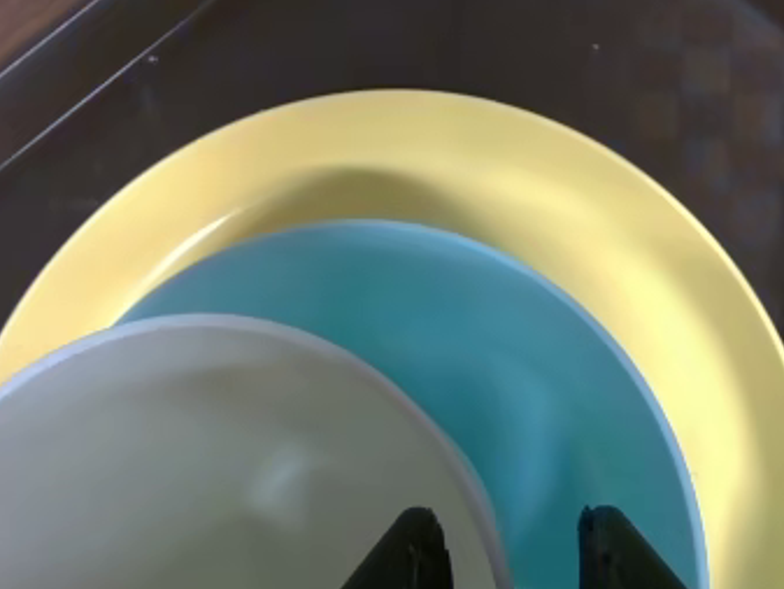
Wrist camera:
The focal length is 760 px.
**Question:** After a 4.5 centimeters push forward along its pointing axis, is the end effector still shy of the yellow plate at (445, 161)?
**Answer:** Yep

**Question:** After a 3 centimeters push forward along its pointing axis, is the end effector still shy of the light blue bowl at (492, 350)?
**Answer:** Yep

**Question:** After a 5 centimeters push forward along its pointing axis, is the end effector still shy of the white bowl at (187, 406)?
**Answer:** Nope

